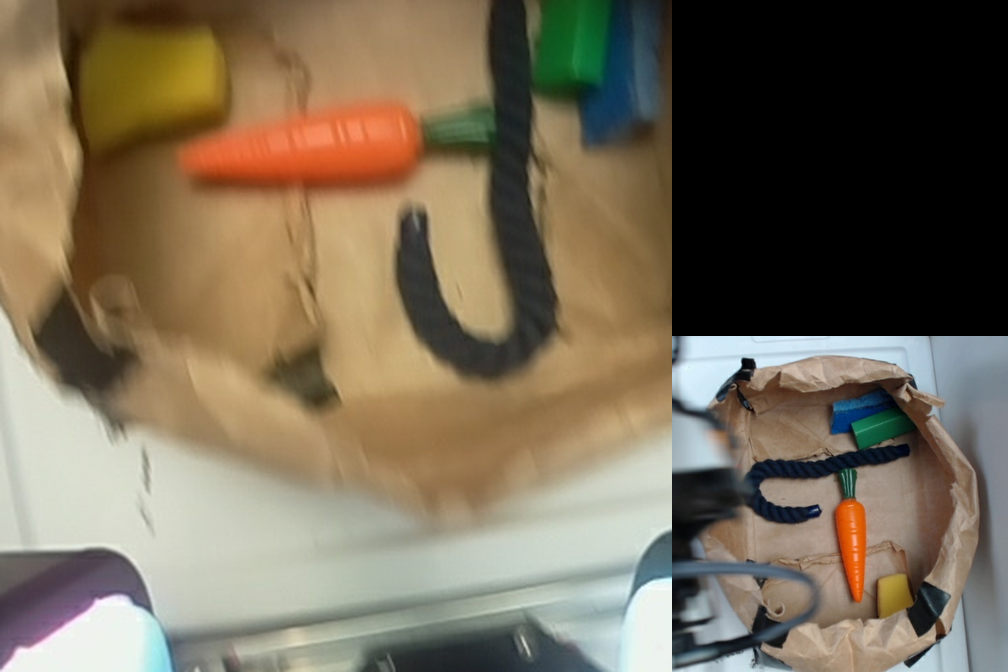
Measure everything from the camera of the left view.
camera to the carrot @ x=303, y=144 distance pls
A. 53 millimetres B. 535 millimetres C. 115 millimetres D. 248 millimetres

D.

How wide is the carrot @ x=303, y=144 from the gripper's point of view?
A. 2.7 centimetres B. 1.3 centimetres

A.

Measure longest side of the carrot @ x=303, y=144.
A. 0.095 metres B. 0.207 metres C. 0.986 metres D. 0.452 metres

A.

